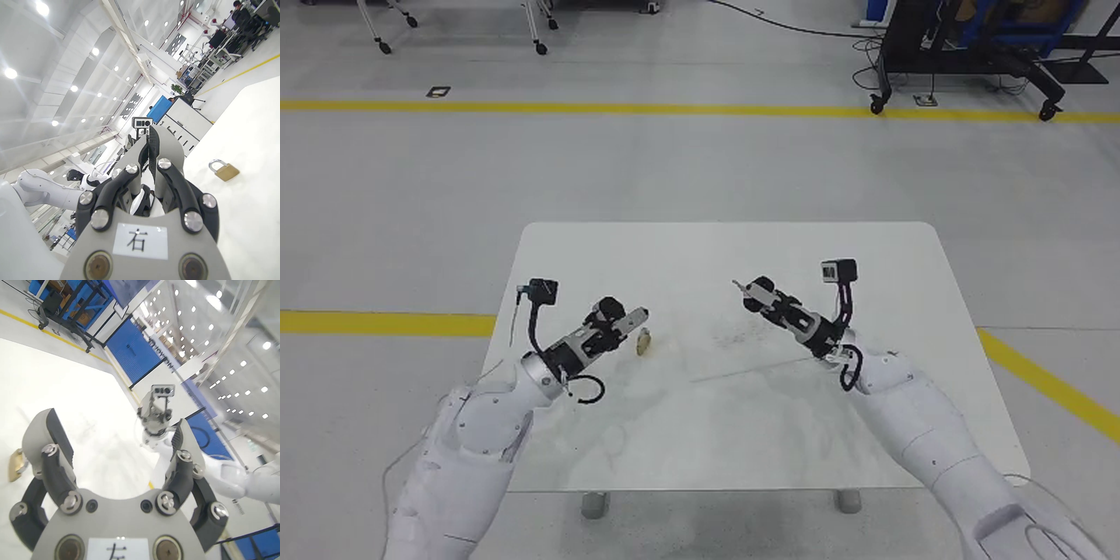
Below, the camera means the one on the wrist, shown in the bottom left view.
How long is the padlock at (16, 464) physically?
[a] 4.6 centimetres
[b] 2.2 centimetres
a

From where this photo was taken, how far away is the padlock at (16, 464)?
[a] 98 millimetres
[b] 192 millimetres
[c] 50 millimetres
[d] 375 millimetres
b

